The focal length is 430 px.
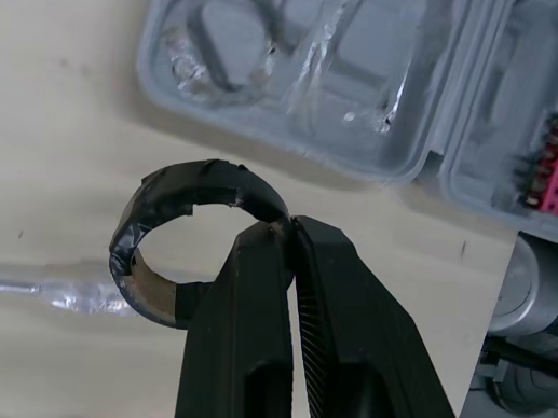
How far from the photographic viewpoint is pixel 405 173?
0.577 ft

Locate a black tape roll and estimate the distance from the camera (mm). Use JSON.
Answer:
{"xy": [191, 182], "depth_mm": 88}

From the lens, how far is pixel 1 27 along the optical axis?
0.447 feet

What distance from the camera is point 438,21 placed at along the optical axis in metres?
0.18

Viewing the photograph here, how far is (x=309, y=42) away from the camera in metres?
0.17

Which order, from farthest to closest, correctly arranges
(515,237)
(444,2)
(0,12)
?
(515,237) > (444,2) > (0,12)

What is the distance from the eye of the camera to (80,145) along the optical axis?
0.15 m

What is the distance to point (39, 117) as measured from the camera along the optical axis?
0.14 meters

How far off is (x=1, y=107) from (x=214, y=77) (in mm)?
75

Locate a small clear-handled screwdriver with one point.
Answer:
(70,294)

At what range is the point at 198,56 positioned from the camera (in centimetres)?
14.9

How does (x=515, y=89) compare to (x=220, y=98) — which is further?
(x=515, y=89)

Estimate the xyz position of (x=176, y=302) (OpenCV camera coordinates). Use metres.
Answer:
(-0.026, 0.023, 0.106)

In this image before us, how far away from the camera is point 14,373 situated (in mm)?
159

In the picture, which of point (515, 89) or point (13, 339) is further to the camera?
point (515, 89)

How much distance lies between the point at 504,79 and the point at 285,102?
10.8cm

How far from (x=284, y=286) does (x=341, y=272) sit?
1.1cm

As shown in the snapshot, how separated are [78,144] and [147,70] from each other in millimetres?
40

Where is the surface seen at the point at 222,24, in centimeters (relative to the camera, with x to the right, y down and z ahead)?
(-2.1, -6.7, 15.0)
